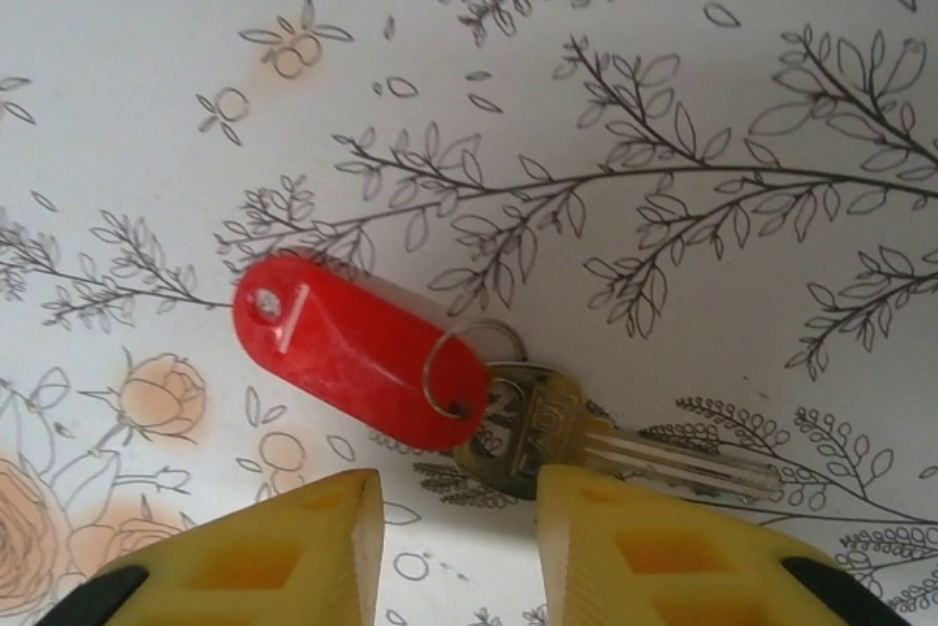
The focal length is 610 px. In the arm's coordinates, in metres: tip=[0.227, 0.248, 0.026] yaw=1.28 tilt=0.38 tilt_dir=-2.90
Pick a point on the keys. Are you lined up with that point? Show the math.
Keys: at (357, 348)
Where the gripper would land: (474, 456)
Gap right in the picture ≈ -0.020 m
Gap up in the picture ≈ 0.020 m
Picture right, in the arm's axes = (cos(yaw), sin(yaw)) = (cos(1.28), sin(1.28)) = (0.287, 0.958)
Picture up, in the arm's axes = (-sin(yaw), cos(yaw)) = (-0.958, 0.287)
Move = gap right × picture right + gap up × picture up = -0.020 × (0.287, 0.958) + 0.020 × (-0.958, 0.287) = (-0.025, -0.013) m
Target = tip + move = (0.227, 0.248) + (-0.025, -0.013) = (0.202, 0.235) m
Distance to move = √((-0.025)² + (-0.013)²) = 0.028 m
Lined up (within 0.02 m)? 0.028 ≥ 0.02, so no
